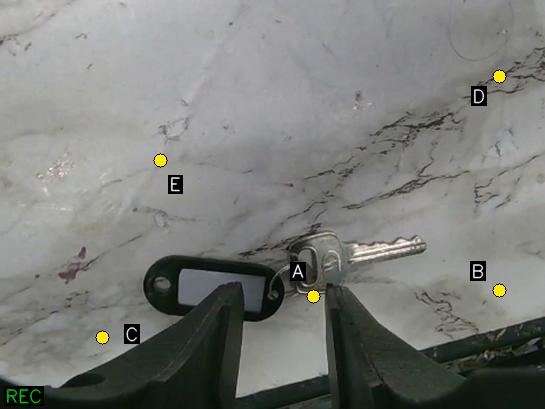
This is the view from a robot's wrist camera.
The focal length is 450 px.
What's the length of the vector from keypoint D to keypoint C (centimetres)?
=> 16.6
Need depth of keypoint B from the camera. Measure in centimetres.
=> 18.4
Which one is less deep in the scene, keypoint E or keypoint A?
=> keypoint E
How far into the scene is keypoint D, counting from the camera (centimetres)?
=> 14.8
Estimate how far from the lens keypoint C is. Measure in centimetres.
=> 16.5
